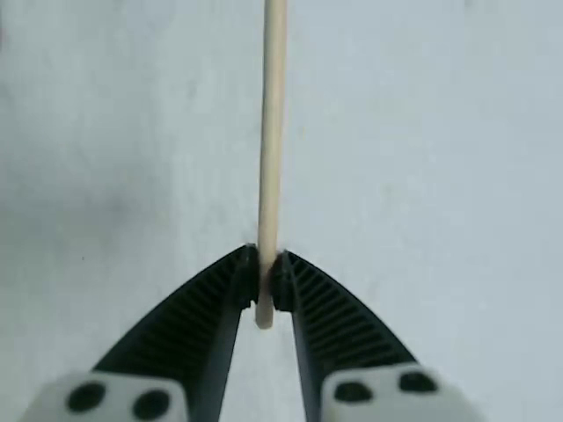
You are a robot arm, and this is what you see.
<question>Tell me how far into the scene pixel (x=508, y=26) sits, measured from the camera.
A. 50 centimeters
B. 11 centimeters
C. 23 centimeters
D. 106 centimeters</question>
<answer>C</answer>
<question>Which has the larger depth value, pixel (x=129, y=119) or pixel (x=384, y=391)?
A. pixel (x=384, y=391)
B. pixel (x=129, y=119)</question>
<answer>B</answer>
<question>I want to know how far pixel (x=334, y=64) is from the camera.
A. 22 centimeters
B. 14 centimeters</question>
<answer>A</answer>
